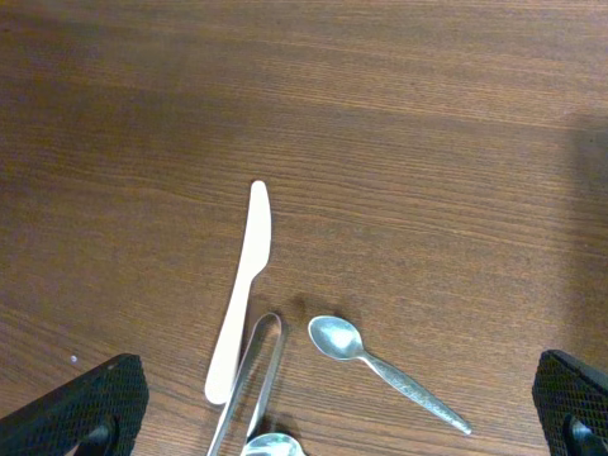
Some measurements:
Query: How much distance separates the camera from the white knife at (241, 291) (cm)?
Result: ~33.6 centimetres
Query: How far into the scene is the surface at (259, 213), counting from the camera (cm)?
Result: ~35.2 centimetres
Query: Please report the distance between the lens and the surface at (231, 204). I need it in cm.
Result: ~36.3 centimetres
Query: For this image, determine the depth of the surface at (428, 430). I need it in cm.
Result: ~27.9 centimetres
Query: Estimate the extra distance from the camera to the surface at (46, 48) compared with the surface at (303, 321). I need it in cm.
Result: ~14.5 centimetres
